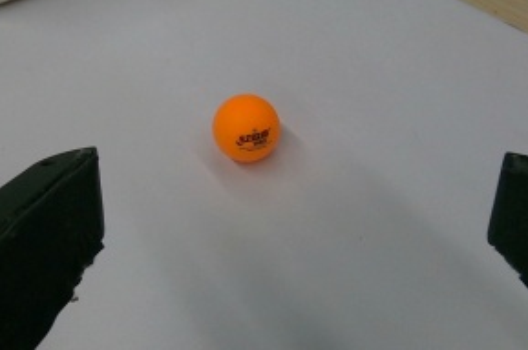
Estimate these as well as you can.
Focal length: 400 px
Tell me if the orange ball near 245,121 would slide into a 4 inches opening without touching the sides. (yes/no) yes
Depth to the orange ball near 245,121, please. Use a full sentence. The depth of the orange ball near 245,121 is 21.9 centimeters.
